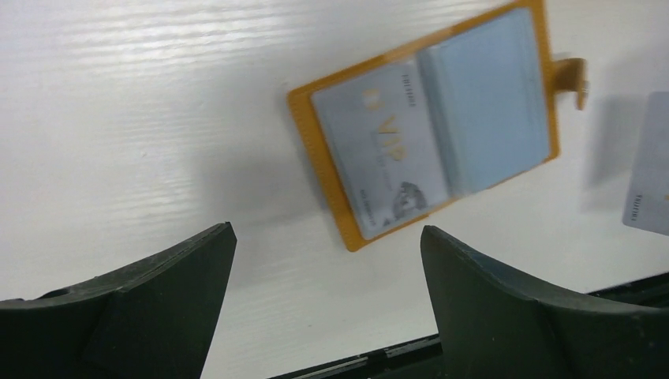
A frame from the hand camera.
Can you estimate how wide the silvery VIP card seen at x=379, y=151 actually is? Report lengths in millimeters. 60 millimeters
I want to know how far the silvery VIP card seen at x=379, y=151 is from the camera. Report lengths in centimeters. 19.5 centimeters
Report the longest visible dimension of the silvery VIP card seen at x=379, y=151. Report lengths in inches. 3.6 inches
